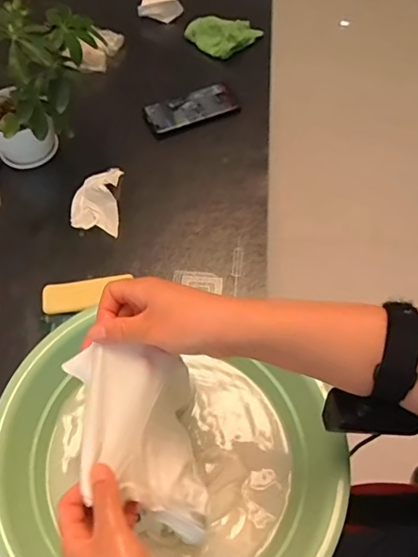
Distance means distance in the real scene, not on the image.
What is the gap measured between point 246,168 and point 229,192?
67 millimetres

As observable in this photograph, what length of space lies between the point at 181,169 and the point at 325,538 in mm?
585

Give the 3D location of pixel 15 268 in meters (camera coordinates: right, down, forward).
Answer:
(-0.297, -0.015, 0.737)

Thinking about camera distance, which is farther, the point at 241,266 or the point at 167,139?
the point at 167,139

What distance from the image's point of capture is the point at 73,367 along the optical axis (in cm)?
39.7

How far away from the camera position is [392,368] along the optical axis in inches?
13.47

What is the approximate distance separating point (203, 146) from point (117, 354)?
54.8 cm

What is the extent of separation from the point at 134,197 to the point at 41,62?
0.814 ft

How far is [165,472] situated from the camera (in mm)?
408

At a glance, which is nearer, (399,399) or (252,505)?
(399,399)

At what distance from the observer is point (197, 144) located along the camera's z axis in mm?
851

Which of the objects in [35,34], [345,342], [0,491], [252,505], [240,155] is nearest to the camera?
[345,342]

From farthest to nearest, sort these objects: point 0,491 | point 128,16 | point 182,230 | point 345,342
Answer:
point 128,16
point 182,230
point 0,491
point 345,342

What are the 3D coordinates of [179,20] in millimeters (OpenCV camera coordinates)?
(-62, -525, 1038)

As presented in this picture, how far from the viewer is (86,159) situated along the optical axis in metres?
0.828

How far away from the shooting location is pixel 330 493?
17.92 inches

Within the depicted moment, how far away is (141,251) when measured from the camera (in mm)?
747

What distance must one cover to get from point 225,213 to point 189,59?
1.514 feet

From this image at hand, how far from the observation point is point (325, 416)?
39.7 centimetres

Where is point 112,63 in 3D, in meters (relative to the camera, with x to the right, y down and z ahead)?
(-0.203, -0.448, 1.045)

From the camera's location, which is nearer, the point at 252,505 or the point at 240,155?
the point at 252,505

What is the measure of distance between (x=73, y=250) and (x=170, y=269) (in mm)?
159

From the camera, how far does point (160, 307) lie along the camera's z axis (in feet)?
1.182
